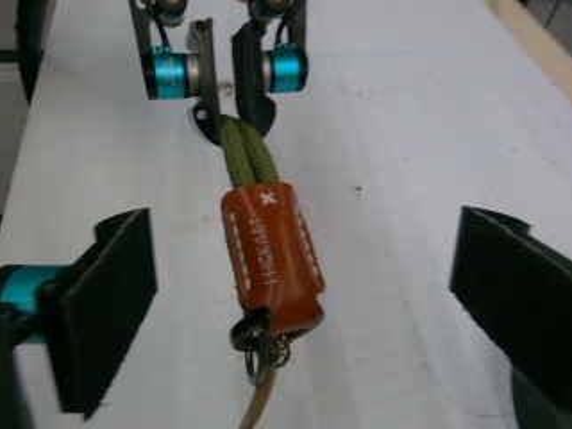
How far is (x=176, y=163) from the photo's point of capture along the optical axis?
30.0cm

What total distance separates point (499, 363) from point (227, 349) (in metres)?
0.17

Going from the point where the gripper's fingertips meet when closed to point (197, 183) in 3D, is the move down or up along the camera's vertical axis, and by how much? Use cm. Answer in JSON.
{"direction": "up", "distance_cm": 3.0}

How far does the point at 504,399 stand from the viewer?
0.760 feet

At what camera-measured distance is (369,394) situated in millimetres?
224

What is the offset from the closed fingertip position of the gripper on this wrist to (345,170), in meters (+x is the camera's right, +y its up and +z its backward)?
(0.046, 0.042, -0.203)

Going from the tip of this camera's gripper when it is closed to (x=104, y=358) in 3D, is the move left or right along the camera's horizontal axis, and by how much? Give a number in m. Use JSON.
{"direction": "left", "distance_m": 0.037}

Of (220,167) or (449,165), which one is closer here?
(220,167)

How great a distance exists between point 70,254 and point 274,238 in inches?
8.19

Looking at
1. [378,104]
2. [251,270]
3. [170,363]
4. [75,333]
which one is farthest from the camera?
[378,104]

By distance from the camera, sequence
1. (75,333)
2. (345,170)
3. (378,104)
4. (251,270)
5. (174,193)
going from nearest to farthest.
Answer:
(75,333) < (251,270) < (174,193) < (345,170) < (378,104)

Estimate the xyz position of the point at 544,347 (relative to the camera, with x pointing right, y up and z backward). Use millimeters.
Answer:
(47, -24, -73)

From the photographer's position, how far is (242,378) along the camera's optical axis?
8.63 inches

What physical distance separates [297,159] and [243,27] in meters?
0.19

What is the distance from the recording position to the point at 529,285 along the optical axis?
76mm

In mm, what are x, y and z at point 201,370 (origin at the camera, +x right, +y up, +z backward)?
(-49, -89, -219)

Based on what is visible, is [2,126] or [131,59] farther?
[2,126]

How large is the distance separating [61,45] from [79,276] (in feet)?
1.30

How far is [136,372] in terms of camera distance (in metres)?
0.21

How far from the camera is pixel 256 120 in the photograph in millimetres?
132

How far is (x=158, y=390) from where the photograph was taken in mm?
211

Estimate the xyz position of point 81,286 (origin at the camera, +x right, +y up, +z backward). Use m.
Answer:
(-0.035, -0.013, -0.065)

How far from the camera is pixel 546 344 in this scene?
0.239 feet

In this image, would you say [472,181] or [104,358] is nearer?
[104,358]

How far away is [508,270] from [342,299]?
0.584 ft

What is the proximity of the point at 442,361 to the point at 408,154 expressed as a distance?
0.552 feet

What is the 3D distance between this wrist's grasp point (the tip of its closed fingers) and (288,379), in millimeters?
141
